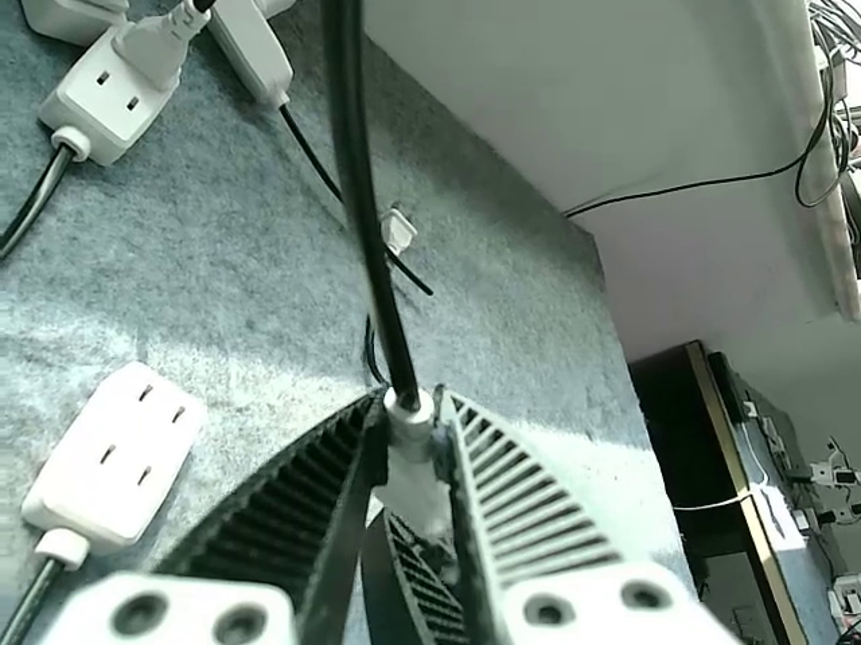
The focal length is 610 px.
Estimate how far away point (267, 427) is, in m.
0.237
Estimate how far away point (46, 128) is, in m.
0.212
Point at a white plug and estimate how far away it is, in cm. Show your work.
Pixel: (100, 489)
Endpoints: (61, 440), (162, 502)
Size in the image = √((162 - 61)² + (502 - 440)²) = 119 px
True size ≈ 3.2 cm
Depth = focal length × true size / size in the image = 610 × 3.2 / 119 = 16.4 cm
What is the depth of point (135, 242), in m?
0.223
